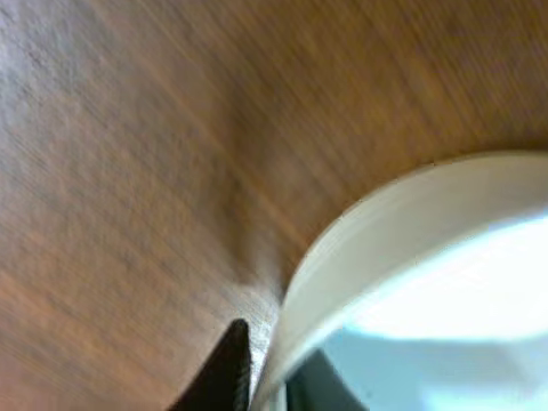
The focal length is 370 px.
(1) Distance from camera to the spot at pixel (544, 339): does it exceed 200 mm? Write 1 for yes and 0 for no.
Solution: 0
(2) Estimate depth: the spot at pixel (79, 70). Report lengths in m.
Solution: 0.082
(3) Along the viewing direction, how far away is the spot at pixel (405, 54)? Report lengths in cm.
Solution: 8.0
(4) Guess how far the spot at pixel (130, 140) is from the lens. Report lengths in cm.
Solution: 8.8
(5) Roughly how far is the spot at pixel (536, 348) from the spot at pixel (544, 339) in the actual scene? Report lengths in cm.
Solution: 0.4
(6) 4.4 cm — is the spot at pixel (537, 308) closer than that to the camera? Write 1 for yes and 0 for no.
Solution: 0
